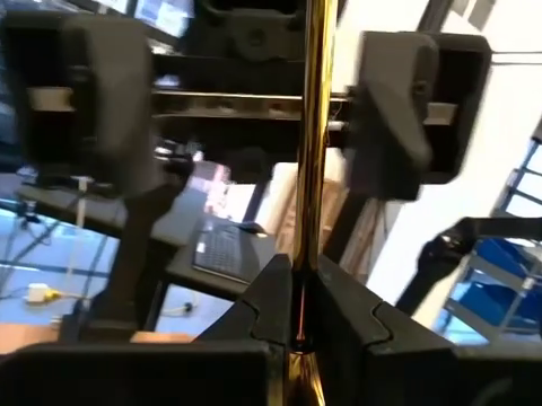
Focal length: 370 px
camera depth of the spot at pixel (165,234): 98.2 cm
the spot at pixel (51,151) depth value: 15.0 cm
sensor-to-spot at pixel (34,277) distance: 219.3 cm
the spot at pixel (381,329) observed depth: 6.3 cm
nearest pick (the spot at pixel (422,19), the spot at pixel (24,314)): the spot at pixel (422,19)
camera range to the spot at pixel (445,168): 17.6 cm
